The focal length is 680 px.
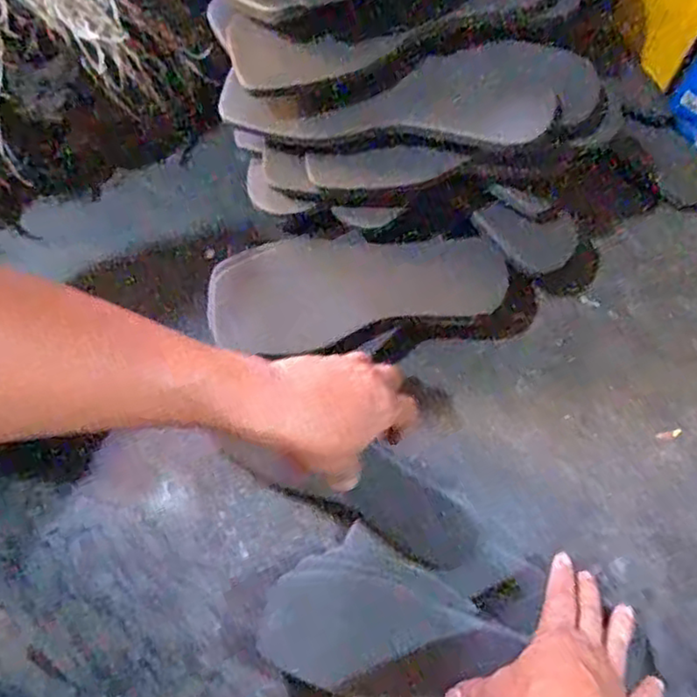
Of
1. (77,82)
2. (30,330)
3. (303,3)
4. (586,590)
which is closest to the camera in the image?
(30,330)

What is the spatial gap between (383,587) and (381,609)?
1.7 cm

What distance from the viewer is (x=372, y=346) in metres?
0.55

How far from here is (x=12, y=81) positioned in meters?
0.53

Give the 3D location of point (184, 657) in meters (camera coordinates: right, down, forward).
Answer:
(-0.129, 0.243, 0.531)

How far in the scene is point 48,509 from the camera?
1.815ft

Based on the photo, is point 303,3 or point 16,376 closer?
point 16,376

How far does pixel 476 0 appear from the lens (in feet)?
1.50

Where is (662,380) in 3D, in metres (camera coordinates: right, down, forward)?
(0.265, 0.027, 0.571)

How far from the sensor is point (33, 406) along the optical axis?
343 mm

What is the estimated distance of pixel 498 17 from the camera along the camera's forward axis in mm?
467

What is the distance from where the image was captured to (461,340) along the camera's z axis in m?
0.56

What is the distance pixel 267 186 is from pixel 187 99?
15.9cm

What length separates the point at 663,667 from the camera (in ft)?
1.68

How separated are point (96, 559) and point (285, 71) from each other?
0.41 meters

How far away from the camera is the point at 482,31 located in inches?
18.34

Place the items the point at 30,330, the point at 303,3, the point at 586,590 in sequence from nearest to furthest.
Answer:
the point at 30,330, the point at 303,3, the point at 586,590

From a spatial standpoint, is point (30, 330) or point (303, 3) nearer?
point (30, 330)

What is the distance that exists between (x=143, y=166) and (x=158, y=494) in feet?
1.00

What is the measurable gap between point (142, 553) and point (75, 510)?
6.5 cm

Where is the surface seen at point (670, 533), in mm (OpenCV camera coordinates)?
(257, 148, 540)

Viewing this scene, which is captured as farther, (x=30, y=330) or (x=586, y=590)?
(x=586, y=590)

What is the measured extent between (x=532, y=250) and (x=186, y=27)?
34.8 cm
